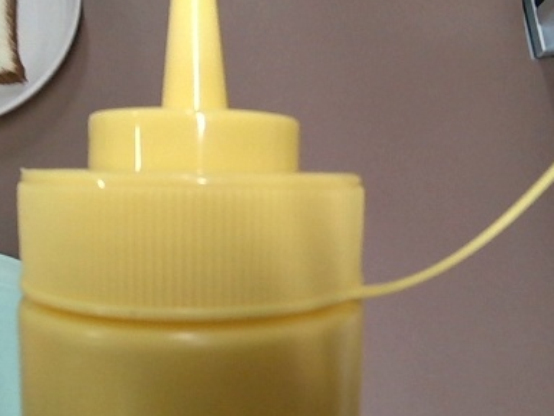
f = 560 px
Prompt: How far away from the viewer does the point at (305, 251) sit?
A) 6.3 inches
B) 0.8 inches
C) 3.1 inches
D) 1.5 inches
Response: C

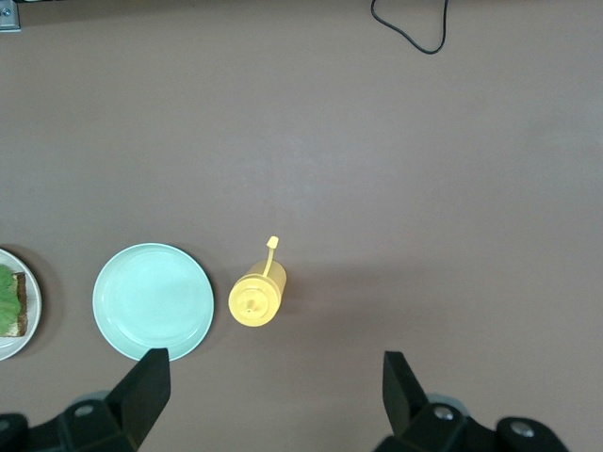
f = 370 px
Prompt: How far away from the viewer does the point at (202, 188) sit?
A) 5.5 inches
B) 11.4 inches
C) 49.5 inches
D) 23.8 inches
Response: D

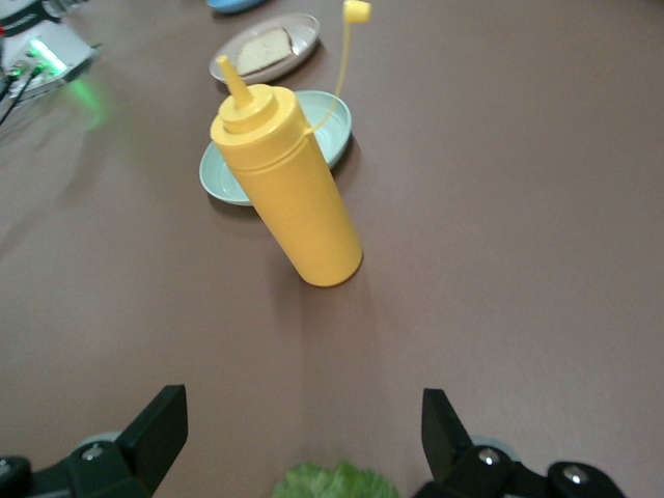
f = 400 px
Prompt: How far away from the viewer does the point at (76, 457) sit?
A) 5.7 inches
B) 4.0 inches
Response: B

